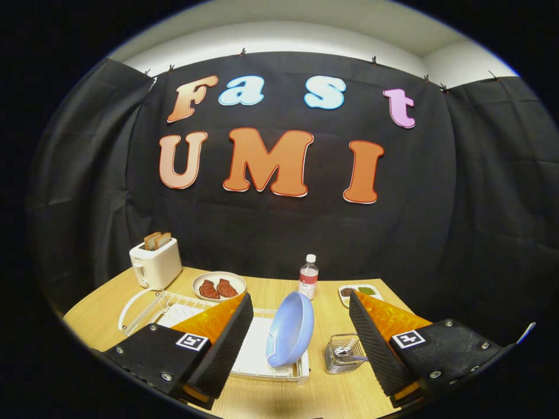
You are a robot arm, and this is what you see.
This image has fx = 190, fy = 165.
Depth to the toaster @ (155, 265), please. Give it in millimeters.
503
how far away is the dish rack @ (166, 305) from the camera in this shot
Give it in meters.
0.434
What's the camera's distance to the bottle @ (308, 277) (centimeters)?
53.6
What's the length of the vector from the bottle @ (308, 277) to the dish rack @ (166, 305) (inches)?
18.3
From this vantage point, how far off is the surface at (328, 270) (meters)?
0.778
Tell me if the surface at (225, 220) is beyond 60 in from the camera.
no
